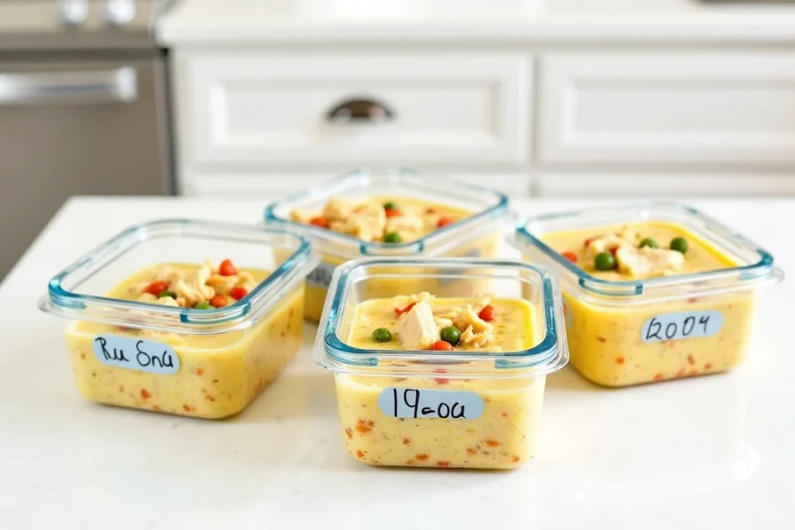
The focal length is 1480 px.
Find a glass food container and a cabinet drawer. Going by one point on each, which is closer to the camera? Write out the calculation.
Glass food container: pixel (172, 331), depth ≈ 87.8 cm
Cabinet drawer: pixel (362, 93), depth ≈ 161.4 cm
Compare the depths: 87.8 < 161.4
Answer: glass food container
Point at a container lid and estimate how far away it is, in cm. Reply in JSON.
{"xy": [178, 247], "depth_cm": 101.2}
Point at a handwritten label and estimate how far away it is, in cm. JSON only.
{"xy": [430, 403], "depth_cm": 82.3}
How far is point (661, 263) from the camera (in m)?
0.944
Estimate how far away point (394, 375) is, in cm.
82.2
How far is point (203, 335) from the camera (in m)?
0.876
